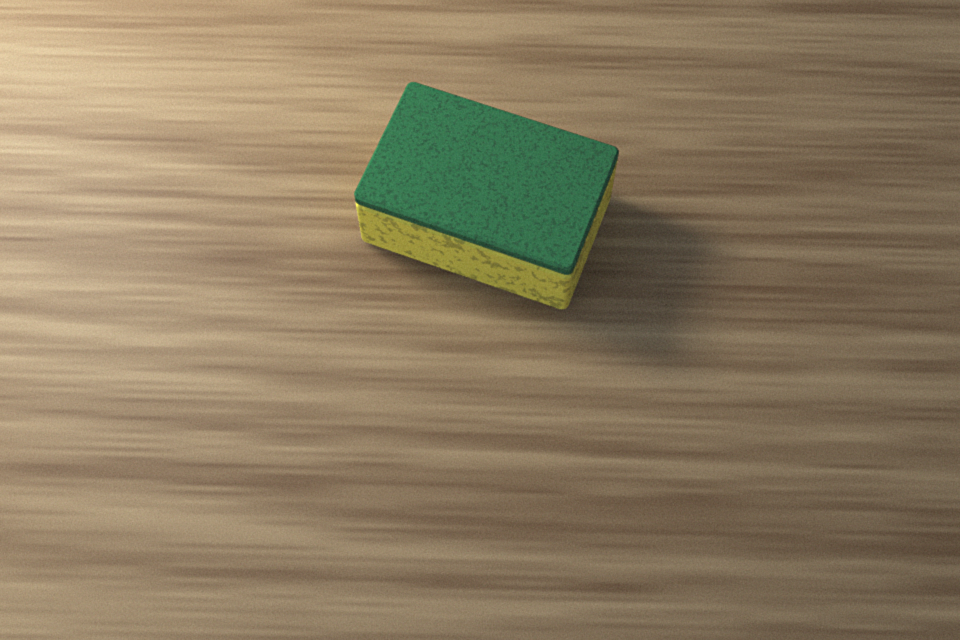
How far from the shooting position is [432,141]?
0.491m

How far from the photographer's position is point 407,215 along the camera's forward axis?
18.85 inches

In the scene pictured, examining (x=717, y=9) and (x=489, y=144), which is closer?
(x=489, y=144)

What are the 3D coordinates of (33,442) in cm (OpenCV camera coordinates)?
(-16.7, 4.6, 47.9)

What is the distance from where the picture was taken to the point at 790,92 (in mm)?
545

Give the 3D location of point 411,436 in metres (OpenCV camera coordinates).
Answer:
(-0.026, 0.044, 0.480)

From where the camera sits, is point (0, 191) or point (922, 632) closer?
point (922, 632)

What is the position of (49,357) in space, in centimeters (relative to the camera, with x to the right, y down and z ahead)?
(-16.6, 1.4, 49.4)

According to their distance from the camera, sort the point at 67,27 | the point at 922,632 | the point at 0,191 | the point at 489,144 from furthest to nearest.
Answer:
the point at 67,27 > the point at 0,191 > the point at 489,144 > the point at 922,632

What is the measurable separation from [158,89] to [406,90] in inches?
4.61

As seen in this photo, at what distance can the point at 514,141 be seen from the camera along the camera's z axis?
1.612 feet

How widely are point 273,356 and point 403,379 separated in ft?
0.168

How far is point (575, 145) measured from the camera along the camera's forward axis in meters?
0.491

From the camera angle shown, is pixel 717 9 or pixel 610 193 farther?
pixel 717 9

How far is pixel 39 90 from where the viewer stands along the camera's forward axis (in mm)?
545

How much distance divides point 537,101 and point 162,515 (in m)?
0.228

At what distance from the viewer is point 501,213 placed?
1.569 feet

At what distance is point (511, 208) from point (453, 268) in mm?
39

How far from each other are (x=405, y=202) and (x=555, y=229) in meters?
0.057

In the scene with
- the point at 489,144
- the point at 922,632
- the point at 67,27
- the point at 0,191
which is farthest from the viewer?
the point at 67,27

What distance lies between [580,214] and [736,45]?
13.3 cm

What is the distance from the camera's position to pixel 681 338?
0.497 metres

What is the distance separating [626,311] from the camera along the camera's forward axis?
1.647ft
